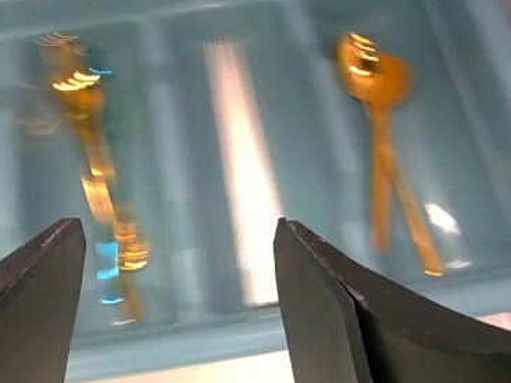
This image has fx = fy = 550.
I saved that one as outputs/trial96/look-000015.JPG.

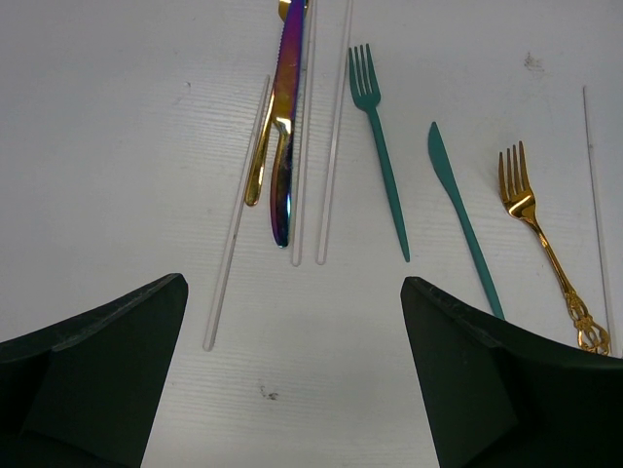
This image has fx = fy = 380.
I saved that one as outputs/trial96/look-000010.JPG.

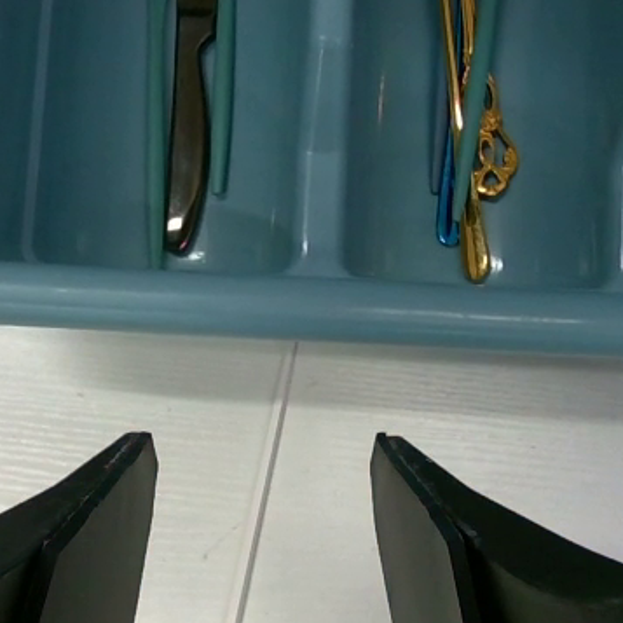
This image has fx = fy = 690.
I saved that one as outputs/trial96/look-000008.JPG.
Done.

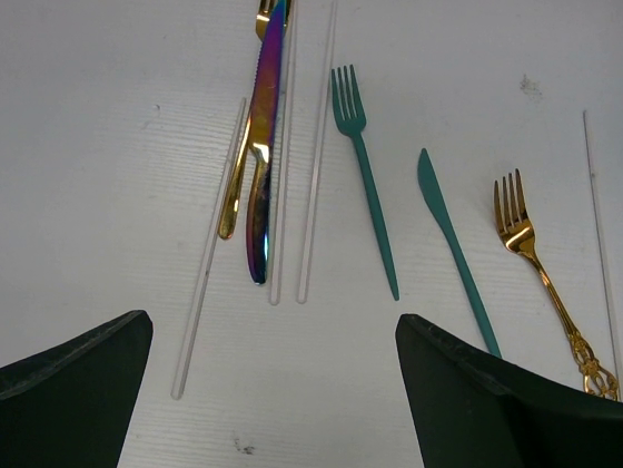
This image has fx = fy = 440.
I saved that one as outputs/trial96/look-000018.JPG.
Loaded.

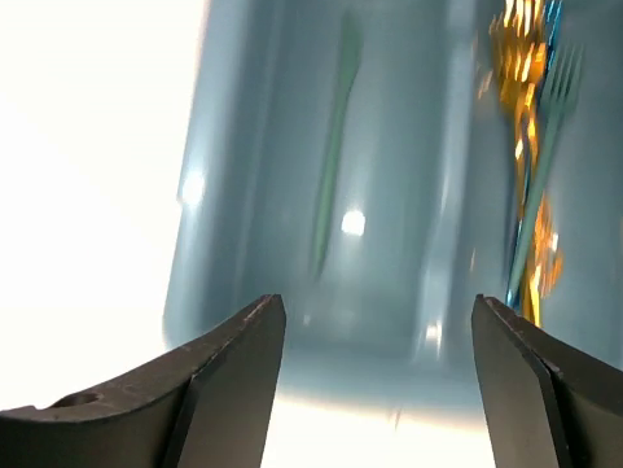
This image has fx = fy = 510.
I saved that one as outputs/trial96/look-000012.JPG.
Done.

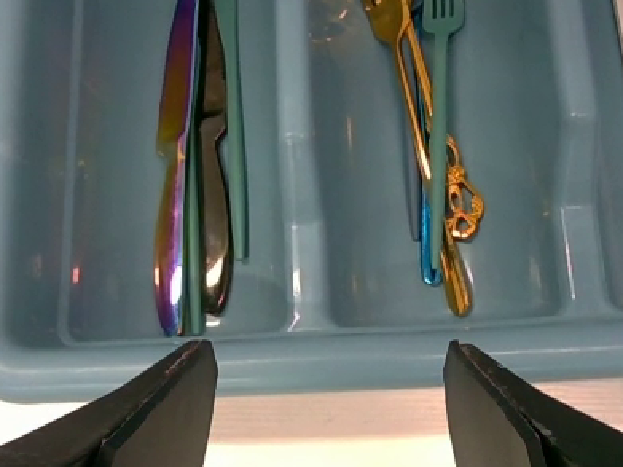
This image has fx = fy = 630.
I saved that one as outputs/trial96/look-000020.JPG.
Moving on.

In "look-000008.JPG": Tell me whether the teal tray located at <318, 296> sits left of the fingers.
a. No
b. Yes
a. No
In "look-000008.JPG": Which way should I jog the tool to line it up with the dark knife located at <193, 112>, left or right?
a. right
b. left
b. left
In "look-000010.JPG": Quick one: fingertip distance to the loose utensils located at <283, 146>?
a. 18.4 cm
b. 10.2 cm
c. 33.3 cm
a. 18.4 cm
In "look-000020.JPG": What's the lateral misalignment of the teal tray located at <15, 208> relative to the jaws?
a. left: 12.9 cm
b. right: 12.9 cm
a. left: 12.9 cm
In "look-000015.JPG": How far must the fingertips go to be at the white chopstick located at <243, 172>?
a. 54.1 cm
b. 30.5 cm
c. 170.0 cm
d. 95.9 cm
b. 30.5 cm
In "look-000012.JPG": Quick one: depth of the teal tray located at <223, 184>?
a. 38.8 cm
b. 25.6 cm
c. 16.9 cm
b. 25.6 cm
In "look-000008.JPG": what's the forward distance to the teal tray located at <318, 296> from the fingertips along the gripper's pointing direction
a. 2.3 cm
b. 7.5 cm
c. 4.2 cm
b. 7.5 cm
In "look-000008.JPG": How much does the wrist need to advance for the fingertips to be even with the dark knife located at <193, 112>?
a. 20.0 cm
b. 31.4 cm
a. 20.0 cm
